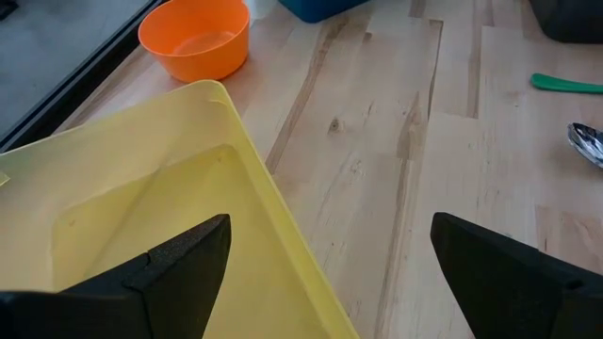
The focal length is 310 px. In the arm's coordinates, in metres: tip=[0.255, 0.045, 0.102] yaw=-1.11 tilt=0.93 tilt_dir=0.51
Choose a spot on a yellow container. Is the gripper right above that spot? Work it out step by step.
Yellow container: at (116, 184)
Where the gripper would land: (331, 295)
Gap right in the image ≈ -0.185 m
Gap up in the image ≈ 0.093 m
Image right, in the arm's axes = (cos(yaw), sin(yaw)) = (cos(-1.11), sin(-1.11)) = (0.445, -0.896)
Image up, in the arm's axes = (-sin(yaw), cos(yaw)) = (0.896, 0.445)
Move = gap right × image right + gap up × image up = -0.185 × (0.445, -0.896) + 0.093 × (0.896, 0.445) = (0.001, 0.207) m
Target = tip + move = (0.255, 0.045) + (0.001, 0.207) = (0.256, 0.252) m
Distance to move = √(0.001² + 0.207²) = 0.207 m
Lined up (within 0.02 m)? 0.207 ≥ 0.02, so no
